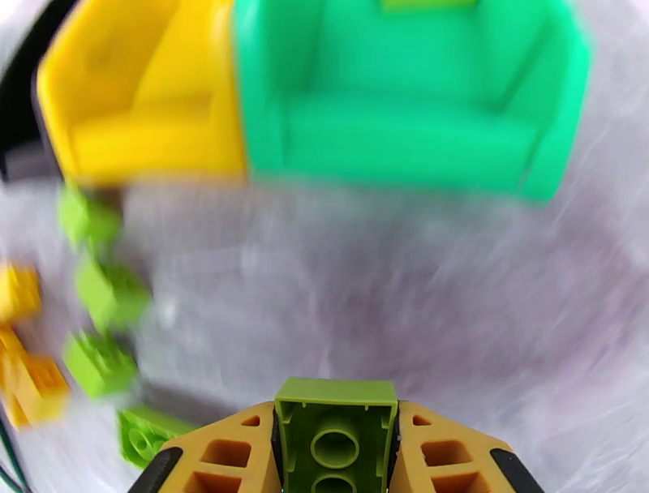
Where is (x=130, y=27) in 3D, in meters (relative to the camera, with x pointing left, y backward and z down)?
(0.130, -0.151, -0.143)

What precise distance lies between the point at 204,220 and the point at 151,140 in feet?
0.165

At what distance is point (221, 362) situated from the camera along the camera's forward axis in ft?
0.491

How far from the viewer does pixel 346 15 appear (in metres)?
0.168

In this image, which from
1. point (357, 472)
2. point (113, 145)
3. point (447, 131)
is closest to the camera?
point (357, 472)

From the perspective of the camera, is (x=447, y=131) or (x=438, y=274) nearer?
(x=447, y=131)

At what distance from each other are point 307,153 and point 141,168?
0.261 feet

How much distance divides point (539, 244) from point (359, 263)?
0.086m

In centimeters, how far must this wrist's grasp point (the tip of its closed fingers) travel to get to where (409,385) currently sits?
5.7

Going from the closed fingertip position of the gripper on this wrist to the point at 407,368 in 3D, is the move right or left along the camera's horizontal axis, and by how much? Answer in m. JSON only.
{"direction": "right", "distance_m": 0.030}

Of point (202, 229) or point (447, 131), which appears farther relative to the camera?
point (202, 229)

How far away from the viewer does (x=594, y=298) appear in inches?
5.09

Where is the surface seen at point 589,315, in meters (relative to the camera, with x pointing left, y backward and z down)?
(-0.126, -0.128, 0.032)

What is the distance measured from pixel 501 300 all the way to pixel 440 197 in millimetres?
54

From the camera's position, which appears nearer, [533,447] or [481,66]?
[533,447]

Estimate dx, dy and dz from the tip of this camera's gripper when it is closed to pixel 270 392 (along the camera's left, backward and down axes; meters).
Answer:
(0.030, -0.055, 0.016)

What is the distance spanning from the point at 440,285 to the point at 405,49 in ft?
0.412

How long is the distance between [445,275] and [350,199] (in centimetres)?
5.4

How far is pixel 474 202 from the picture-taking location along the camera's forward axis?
0.145m

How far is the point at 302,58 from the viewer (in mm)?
139

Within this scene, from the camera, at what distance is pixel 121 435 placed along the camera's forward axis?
12.8 cm

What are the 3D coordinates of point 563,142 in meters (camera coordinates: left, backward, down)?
(-0.082, -0.095, -0.038)

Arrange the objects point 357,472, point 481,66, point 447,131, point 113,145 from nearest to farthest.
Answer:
1. point 357,472
2. point 447,131
3. point 113,145
4. point 481,66

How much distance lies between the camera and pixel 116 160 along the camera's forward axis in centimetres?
13.3

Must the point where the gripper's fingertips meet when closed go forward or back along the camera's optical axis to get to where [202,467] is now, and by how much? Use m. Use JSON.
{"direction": "back", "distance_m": 0.035}

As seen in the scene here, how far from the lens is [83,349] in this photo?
130 mm

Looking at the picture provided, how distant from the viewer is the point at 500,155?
0.108 m
